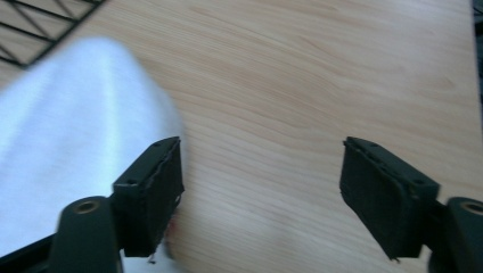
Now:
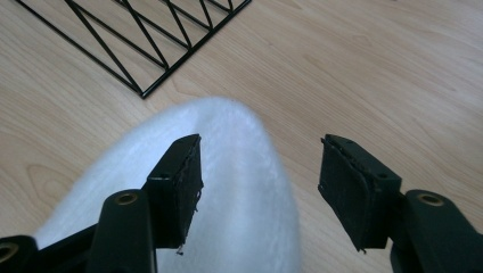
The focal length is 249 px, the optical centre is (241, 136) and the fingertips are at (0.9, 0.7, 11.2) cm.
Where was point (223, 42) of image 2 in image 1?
[109, 11]
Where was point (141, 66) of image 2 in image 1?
[23, 44]
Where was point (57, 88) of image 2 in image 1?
out of view
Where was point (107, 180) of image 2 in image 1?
out of view
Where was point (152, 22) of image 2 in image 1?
[31, 5]
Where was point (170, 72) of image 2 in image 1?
[54, 44]
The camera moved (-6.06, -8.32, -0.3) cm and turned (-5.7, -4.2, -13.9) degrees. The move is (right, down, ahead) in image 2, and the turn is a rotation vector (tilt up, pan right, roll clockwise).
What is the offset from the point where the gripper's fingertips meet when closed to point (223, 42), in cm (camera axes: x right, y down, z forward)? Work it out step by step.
In image 1: (109, 11)
Lens distortion: small
With the camera's turn undone = (109, 11) rotated by (5.7, 4.2, 13.9) degrees = (161, -44)
Shift in y = -44 - 42 = -86 px
Pixels from centre = -44 - 136 = -180 px
Depth = (focal length * move down - pixels from centre * move ahead) / shift = (249 * (-8.32) - (-180) * (-0.3)) / (-86) = (-2071.68 - 54) / (-86) = -2125.68 / (-86) = 24.7 cm
Right of the camera = (x - centre x) * depth / focal length = (223 - 241) * 24.7 / 249 = -1.8 cm
Down from the camera = (y - centre y) * depth / focal length = (42 - 136) * 24.7 / 249 = -9.3 cm
From the fingertips = (right, down, depth) - fingertips = (-1.8, -9.3, 24.7) - (0.9, 0.7, 11.2) = (-2.7, -10.0, 13.5) cm
Between the fingers? no
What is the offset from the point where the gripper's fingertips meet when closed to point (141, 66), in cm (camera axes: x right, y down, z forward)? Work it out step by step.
In image 1: (23, 44)
Lens distortion: small
With the camera's turn undone = (23, 44) rotated by (5.7, 4.2, 13.9) degrees = (74, -27)
Shift in y = -27 - 66 = -93 px
Pixels from centre = -27 - 136 = -163 px
Depth = (focal length * move down - pixels from centre * move ahead) / shift = (249 * (-8.32) - (-163) * (-0.3)) / (-93) = (-2071.68 - 48.9) / (-93) = -2120.58 / (-93) = 22.8 cm
Right of the camera = (x - centre x) * depth / focal length = (141 - 241) * 22.8 / 249 = -9.2 cm
Down from the camera = (y - centre y) * depth / focal length = (66 - 136) * 22.8 / 249 = -6.4 cm
From the fingertips = (right, down, depth) - fingertips = (-9.2, -6.4, 22.8) - (0.9, 0.7, 11.2) = (-10.1, -7.1, 11.6) cm
Between the fingers? no
